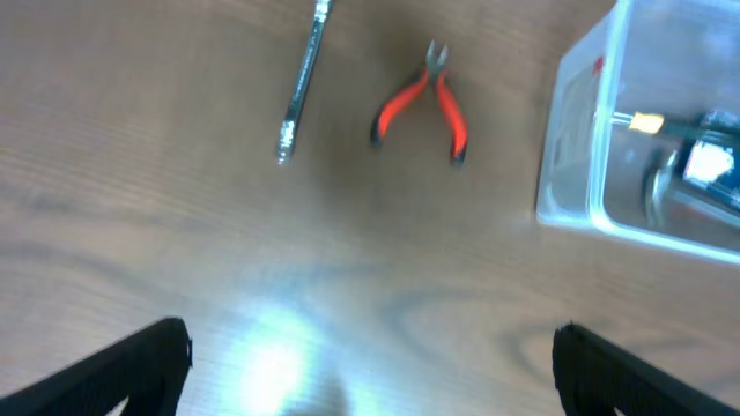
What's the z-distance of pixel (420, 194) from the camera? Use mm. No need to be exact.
around 333 millimeters
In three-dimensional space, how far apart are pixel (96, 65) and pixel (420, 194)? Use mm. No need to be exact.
around 297 millimeters
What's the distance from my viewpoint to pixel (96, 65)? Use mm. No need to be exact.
around 314 millimeters
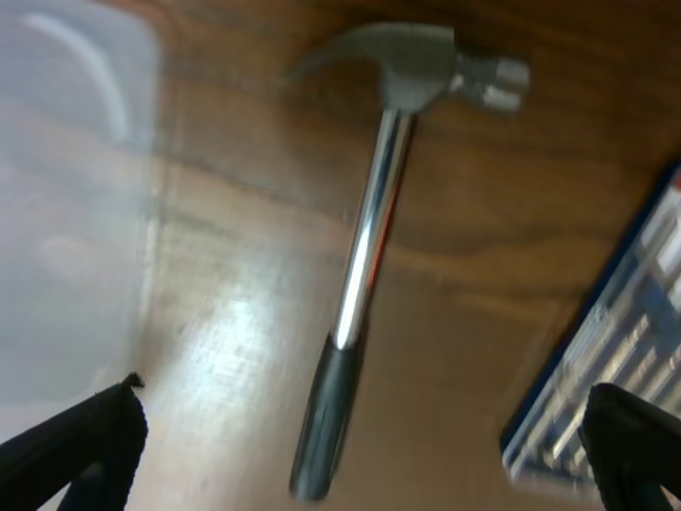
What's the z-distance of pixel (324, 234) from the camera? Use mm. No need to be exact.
around 155 millimeters
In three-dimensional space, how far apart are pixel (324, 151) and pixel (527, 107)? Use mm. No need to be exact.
around 63 millimeters
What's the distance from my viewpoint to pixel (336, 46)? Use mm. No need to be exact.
around 131 millimeters
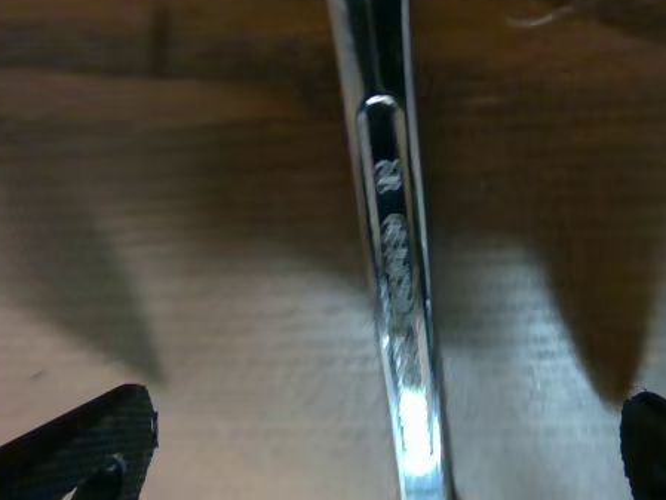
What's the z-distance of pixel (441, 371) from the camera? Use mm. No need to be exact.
around 97 millimeters
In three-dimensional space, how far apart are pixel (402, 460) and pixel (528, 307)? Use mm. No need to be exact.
around 48 millimeters
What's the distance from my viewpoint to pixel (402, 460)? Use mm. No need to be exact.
around 110 millimeters
